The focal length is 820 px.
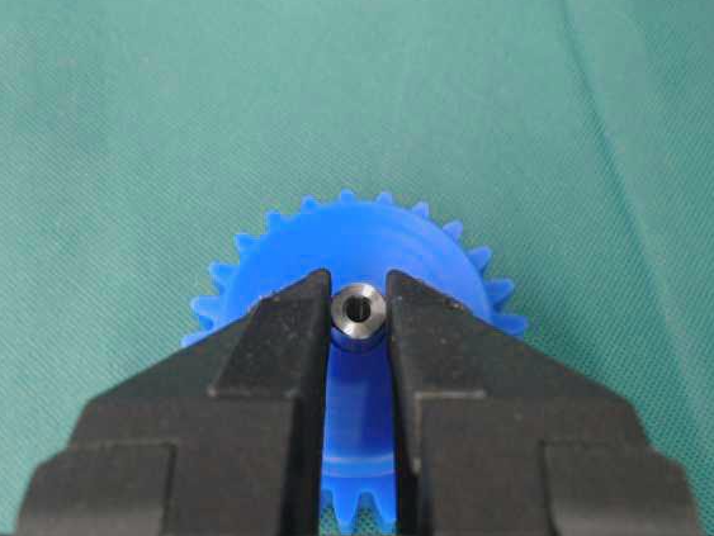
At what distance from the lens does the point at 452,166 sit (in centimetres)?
23.9

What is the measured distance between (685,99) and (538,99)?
0.04m

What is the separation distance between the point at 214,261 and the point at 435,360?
13.0cm

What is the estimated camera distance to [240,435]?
0.284ft

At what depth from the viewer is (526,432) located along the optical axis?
88mm

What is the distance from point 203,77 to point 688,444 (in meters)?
0.17

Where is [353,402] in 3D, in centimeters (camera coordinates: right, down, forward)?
(-0.1, 2.7, 16.7)

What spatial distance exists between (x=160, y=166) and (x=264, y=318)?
0.13 meters

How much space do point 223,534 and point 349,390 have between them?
9.0 centimetres

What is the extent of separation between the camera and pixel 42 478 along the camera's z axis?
0.08 m

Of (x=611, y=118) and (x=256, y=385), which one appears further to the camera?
(x=611, y=118)

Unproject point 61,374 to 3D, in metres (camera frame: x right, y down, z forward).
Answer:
(-0.077, 0.028, 0.215)

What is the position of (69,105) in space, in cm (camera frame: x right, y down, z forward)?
(-8.6, -4.9, 24.7)

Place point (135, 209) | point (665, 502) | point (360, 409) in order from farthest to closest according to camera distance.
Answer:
1. point (135, 209)
2. point (360, 409)
3. point (665, 502)

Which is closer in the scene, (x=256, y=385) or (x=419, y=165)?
(x=256, y=385)

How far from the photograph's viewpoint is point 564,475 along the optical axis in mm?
81

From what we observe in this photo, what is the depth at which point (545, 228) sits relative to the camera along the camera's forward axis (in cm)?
23.1

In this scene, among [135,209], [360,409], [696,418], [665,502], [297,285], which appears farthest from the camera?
[135,209]

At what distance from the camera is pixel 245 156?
0.24 m

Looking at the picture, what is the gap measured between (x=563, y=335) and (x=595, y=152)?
58 mm

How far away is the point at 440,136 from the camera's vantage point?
0.24 m

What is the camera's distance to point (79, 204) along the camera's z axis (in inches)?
9.22

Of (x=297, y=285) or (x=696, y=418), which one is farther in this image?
(x=696, y=418)
